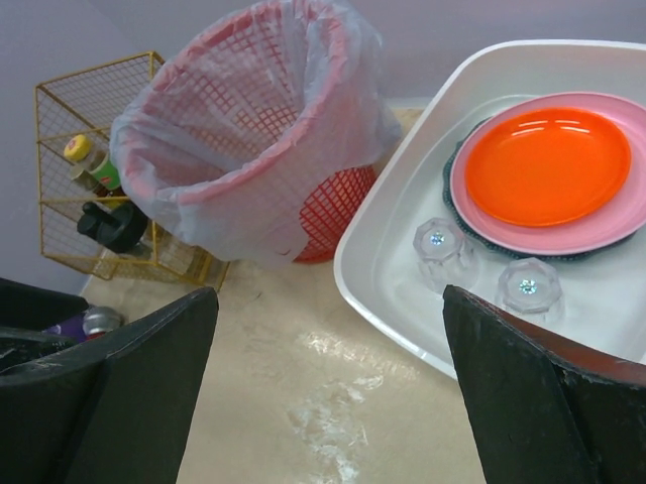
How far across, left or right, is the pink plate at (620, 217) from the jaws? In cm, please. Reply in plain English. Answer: The lateral offset of the pink plate at (620, 217) from the gripper fingertips is 26.0 cm to the right.
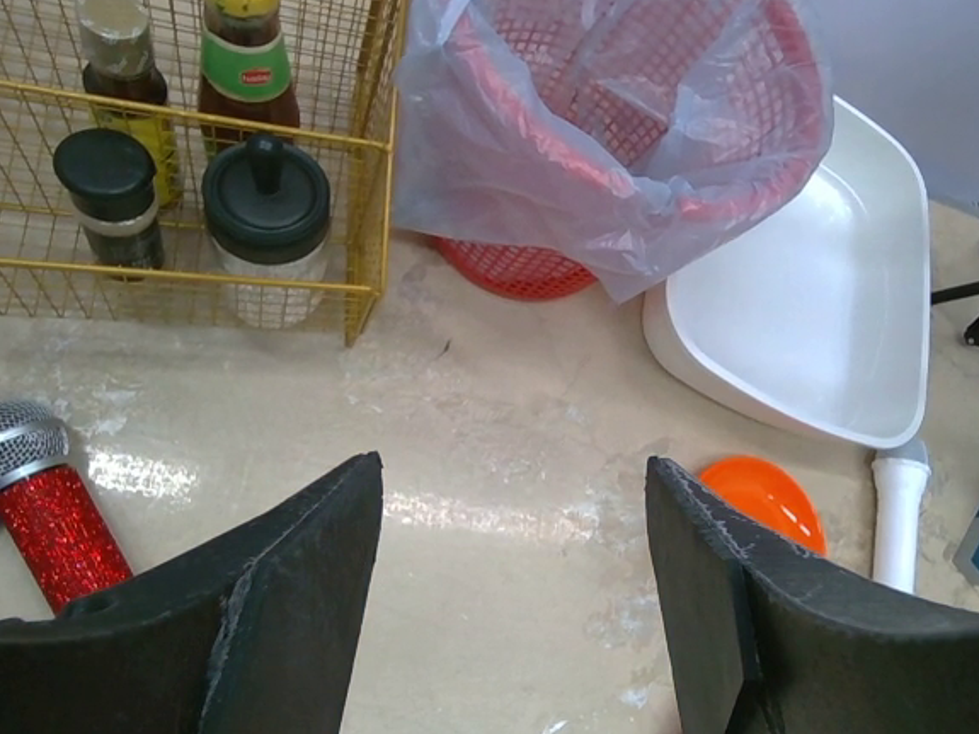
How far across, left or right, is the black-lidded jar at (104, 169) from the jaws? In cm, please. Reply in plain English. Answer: The lateral offset of the black-lidded jar at (104, 169) from the gripper fingertips is 20.8 cm to the left.
